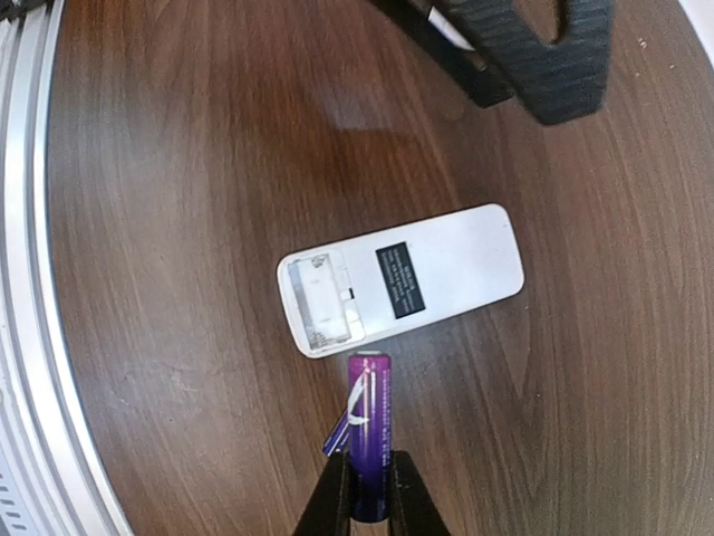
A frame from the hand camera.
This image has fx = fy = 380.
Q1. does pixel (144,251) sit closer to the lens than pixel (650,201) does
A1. Yes

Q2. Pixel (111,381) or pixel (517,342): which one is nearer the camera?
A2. Pixel (111,381)

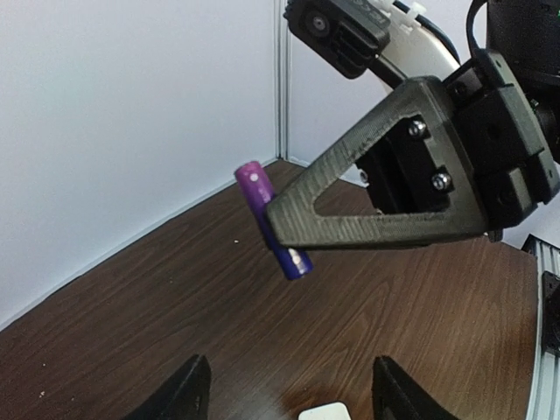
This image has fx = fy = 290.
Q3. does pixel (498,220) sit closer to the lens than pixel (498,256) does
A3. Yes

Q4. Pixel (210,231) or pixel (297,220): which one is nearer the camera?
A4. Pixel (297,220)

